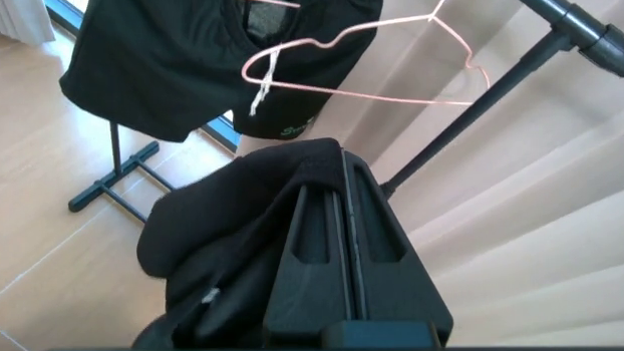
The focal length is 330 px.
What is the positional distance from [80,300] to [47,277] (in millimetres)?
125

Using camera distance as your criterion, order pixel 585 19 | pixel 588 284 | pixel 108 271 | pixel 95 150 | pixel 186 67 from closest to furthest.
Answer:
pixel 585 19, pixel 186 67, pixel 588 284, pixel 108 271, pixel 95 150

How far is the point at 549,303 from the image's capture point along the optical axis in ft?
3.048

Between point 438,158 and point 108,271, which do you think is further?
point 108,271

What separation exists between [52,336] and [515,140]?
4.353 feet

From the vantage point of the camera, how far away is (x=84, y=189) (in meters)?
1.172

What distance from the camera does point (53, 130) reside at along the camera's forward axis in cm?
123.8

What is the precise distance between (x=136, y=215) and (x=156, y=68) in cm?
82.6

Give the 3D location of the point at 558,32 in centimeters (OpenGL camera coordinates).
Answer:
(26.0, 15.1, -33.8)

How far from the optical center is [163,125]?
25.98 inches

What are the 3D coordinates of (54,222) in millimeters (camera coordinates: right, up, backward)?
(-868, -157, -1079)

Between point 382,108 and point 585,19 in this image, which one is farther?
point 382,108

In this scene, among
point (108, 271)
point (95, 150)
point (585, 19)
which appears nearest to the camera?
point (585, 19)

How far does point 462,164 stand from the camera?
796 mm

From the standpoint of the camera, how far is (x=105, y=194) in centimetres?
118.8

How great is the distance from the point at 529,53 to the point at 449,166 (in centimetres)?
48.5

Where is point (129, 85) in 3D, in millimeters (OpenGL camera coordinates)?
(-321, 159, -566)

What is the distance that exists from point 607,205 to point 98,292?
54.39 inches

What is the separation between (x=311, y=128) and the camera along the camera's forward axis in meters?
0.918

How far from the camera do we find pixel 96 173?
1.217 metres

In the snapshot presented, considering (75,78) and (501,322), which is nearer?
(75,78)

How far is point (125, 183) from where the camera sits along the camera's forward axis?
124.0 centimetres

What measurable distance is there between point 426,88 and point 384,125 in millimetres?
158
